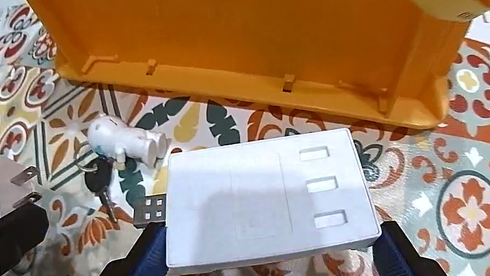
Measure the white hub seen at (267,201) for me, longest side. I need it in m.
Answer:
It's about 0.07 m long.
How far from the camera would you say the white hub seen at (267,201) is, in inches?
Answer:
The depth is 5 in.
